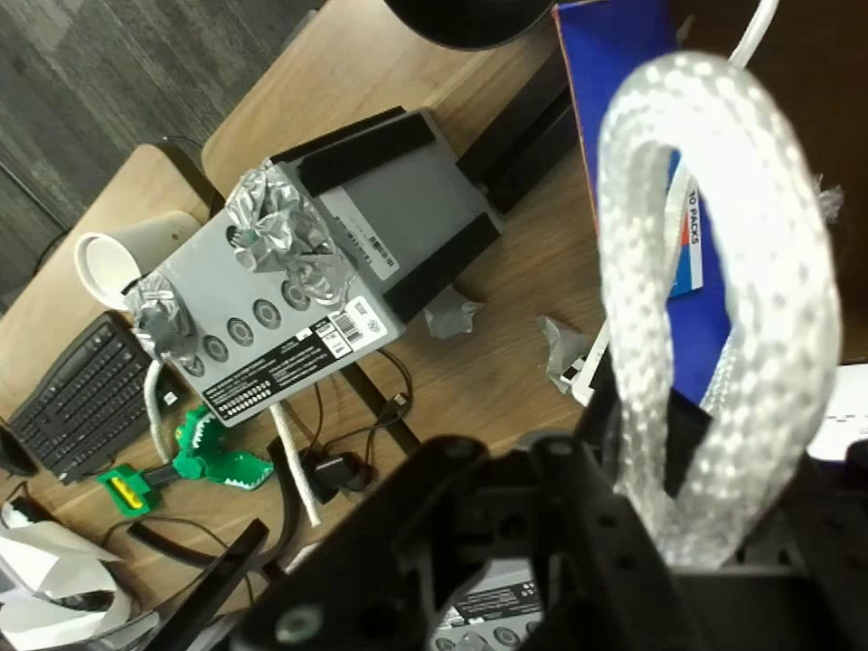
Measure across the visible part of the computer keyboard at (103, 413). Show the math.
Real size ≈ 15.9 cm
Opposite edges: (54, 364), (131, 440)
Size in pixels = √((131 − 54)² + (440 − 364)²) = 108 px
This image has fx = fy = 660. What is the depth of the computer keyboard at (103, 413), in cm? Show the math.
Depth = focal length × real size / size in pixels = 660 × 15.9 / 108 = 97.2 cm
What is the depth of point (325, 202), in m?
0.45
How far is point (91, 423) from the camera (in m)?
1.04
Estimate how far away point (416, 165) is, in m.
0.55
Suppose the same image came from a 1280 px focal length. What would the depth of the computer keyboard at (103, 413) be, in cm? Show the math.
Depth = focal length × real size / size in pixels = 1280 × 15.9 / 108 = 188.4 cm
